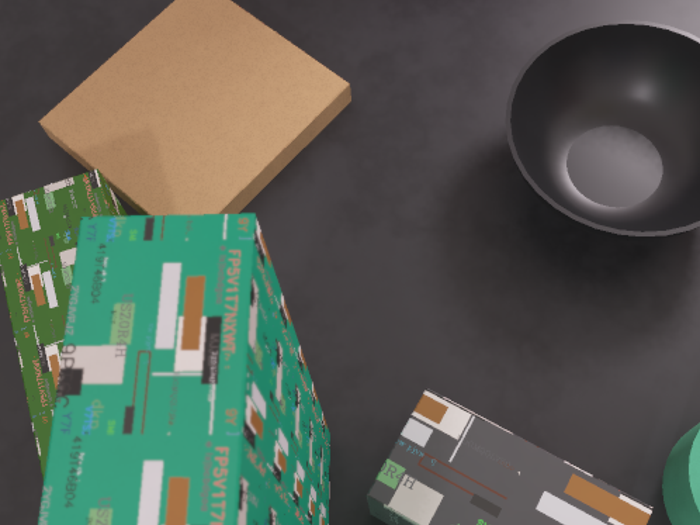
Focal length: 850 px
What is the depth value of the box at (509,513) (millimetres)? 416
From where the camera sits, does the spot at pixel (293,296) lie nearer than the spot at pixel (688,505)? No
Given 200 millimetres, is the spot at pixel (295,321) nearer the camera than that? No
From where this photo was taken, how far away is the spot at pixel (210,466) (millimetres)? 216
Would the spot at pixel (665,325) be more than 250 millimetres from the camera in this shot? Yes
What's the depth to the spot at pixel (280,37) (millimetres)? 603
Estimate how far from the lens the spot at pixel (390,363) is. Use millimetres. 523
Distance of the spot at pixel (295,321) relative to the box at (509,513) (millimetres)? 187
